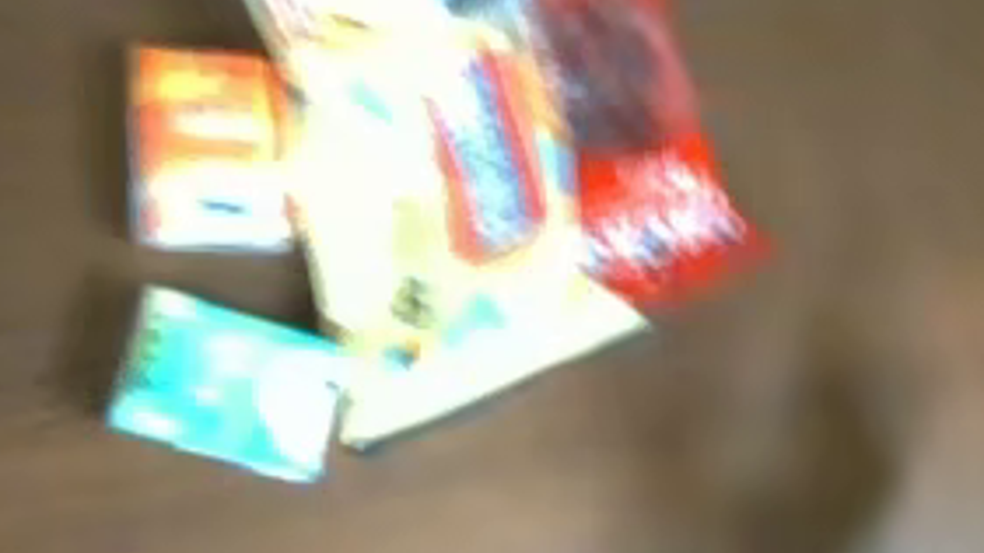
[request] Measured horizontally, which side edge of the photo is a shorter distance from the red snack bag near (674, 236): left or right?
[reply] right
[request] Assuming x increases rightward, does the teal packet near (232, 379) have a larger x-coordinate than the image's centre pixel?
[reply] no
